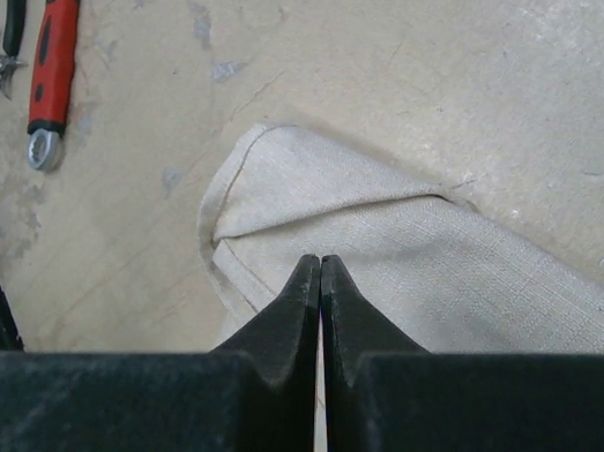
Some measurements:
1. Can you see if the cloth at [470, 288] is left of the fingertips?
Nope.
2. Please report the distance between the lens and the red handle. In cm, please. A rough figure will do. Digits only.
36
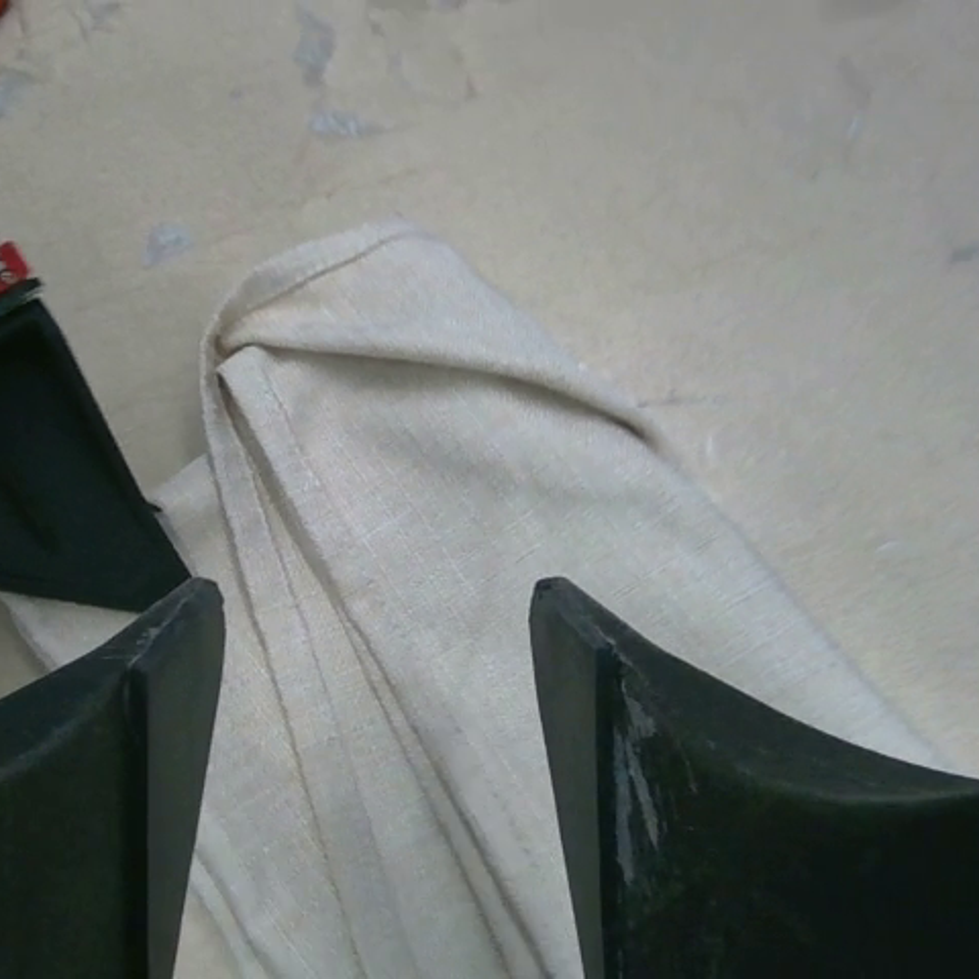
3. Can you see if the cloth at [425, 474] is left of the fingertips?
Nope.
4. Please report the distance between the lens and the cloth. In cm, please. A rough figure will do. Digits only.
22
